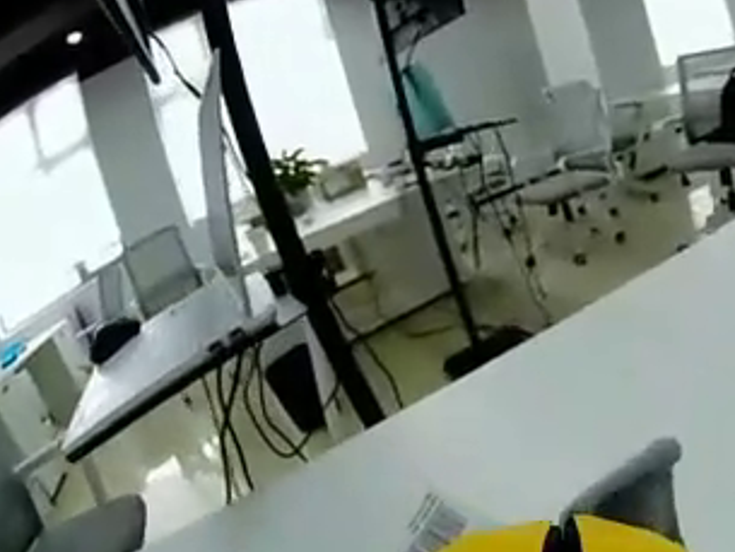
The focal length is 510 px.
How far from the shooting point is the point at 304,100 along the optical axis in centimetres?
432.7

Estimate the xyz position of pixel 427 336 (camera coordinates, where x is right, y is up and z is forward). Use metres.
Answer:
(0.300, -0.300, 2.545)

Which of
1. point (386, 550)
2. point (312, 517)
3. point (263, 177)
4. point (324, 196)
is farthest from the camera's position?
point (324, 196)

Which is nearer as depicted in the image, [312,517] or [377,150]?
[312,517]

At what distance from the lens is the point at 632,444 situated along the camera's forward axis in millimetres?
290

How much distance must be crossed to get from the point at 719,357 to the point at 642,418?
90mm

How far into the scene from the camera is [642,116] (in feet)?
9.787

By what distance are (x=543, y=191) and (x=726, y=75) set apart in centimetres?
119.9

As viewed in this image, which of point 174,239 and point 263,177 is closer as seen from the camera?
point 263,177

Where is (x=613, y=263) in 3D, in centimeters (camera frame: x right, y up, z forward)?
(124.3, 6.8, 238.4)

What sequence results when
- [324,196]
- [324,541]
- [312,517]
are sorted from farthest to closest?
[324,196] > [312,517] > [324,541]

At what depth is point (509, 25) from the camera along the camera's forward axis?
438.4 centimetres

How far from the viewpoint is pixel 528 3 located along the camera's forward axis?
12.866 ft

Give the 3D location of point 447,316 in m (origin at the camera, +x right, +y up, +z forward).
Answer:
(0.419, -0.215, 2.668)

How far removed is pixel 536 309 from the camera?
2265mm

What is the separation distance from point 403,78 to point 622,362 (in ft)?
4.639

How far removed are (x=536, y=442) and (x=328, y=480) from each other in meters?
0.178

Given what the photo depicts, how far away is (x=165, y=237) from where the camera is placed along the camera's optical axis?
3365mm

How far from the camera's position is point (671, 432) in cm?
28.0

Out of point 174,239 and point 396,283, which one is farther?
point 174,239

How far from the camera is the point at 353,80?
4.375m

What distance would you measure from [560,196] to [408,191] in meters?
1.002

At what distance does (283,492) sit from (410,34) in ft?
5.135
